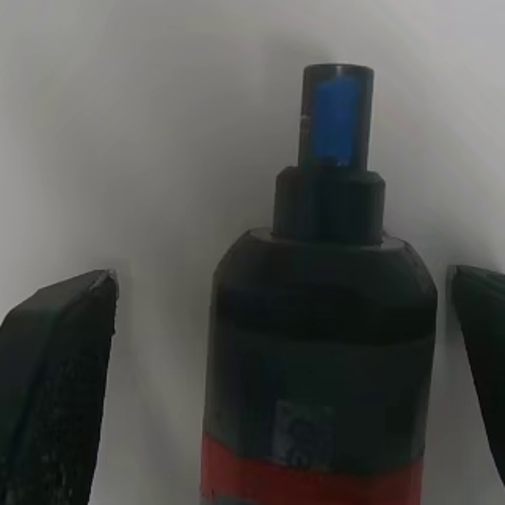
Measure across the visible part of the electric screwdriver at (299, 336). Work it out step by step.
True size ~ 3.1 cm
Endpoints: (208, 331), (434, 345)
Size in pixels = sqrt((434 - 208)**2 + (345 - 331)**2) = 226 px
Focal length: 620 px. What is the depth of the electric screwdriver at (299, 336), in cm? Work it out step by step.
Depth = focal length * true size / size in pixels = 620 * 3.1 / 226 = 8.5 cm
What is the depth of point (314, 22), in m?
0.10
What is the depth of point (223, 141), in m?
0.10
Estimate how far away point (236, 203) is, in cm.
10.2
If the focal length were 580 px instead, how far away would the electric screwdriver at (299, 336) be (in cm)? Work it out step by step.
Depth = focal length * true size / size in pixels = 580 * 3.1 / 226 = 8.0 cm
